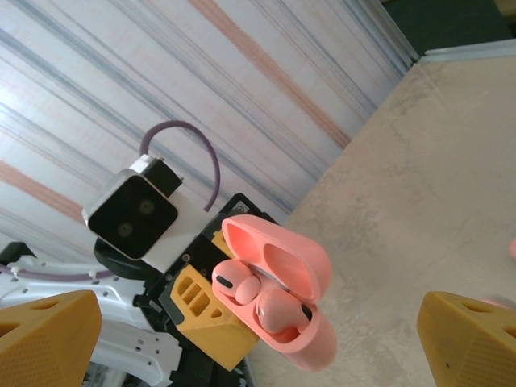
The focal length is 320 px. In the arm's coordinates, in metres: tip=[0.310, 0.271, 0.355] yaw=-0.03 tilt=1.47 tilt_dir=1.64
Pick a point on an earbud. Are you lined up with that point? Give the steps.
Earbud: pixel (234, 278)
Spot straight below the gripper: (312, 339)
Gap right in the picture ~ -0.023 m
Gap up in the picture ~ 0.028 m
Picture right, in the arm's axes = (cos(yaw), sin(yaw)) = (cos(-0.03), sin(-0.03)) = (1.000, -0.030)
Picture up, in the arm's axes = (-sin(yaw), cos(yaw)) = (0.030, 1.000)
Move = gap right * picture right + gap up * picture up = -0.023 * (1.000, -0.030) + 0.028 * (0.030, 1.000) = (-0.022, 0.029) m
New position = tip + move = (0.310, 0.271) + (-0.022, 0.029) = (0.288, 0.300) m
Distance to move = sqrt((-0.022)**2 + 0.029**2) = 0.036 m
Lined up (within 0.02 m)? 0.036 >= 0.02, so no
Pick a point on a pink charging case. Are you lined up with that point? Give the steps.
Pink charging case: pixel (287, 261)
Spot straight below the gripper: (312, 339)
Gap right in the picture ~ 0.002 m
Gap up in the picture ~ 0.024 m
Picture right, in the arm's axes = (cos(yaw), sin(yaw)) = (cos(-0.03), sin(-0.03)) = (1.000, -0.030)
Picture up, in the arm's axes = (-sin(yaw), cos(yaw)) = (0.030, 1.000)
Move = gap right * picture right + gap up * picture up = 0.002 * (1.000, -0.030) + 0.024 * (0.030, 1.000) = (0.003, 0.024) m
New position = tip + move = (0.310, 0.271) + (0.003, 0.024) = (0.313, 0.295) m
Distance to move = sqrt(0.003**2 + 0.024**2) = 0.024 m
Lined up (within 0.02 m)? 0.024 >= 0.02, so no
